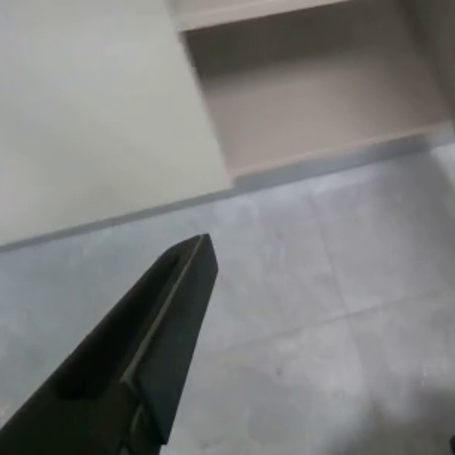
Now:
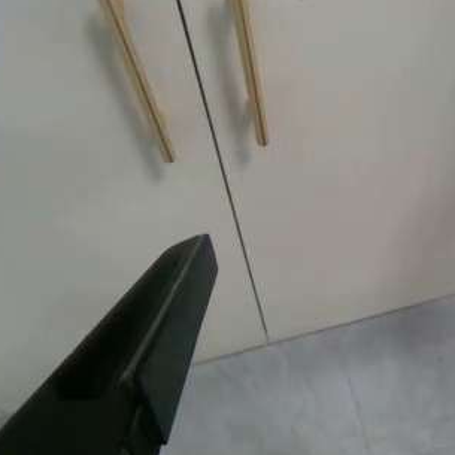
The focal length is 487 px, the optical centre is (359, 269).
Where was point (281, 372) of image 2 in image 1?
[250, 221]
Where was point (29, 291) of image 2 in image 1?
out of view
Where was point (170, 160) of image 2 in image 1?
out of view
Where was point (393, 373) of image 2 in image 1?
[366, 225]
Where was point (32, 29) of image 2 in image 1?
out of view
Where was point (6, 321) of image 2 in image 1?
out of view
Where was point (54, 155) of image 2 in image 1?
out of view
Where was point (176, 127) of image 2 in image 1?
out of view
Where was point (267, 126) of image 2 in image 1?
out of view
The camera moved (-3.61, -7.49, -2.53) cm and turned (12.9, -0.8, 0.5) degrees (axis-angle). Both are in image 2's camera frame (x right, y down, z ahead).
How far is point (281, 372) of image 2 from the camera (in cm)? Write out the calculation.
Same point in image 1: (250, 221)
Lens distortion: small
With the camera's turn undone = (250, 221) rotated by (-12.9, 0.8, -0.5) degrees = (257, 332)
Shift in y = 332 - 372 = -40 px
Pixels from centre = 332 - 269 = 63 px
Depth = (focal length × move down - pixels from centre × move ahead) / shift = (487 × (-7.49) - 63 × (-2.53)) / (-40) = (-3647.63 - (-159.39)) / (-40) = -3488.24 / (-40) = 87.2 cm
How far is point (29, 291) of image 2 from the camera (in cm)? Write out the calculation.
Same point in image 1: out of view, so can't triangulate
Estimated depth ≈ 50.8 cm
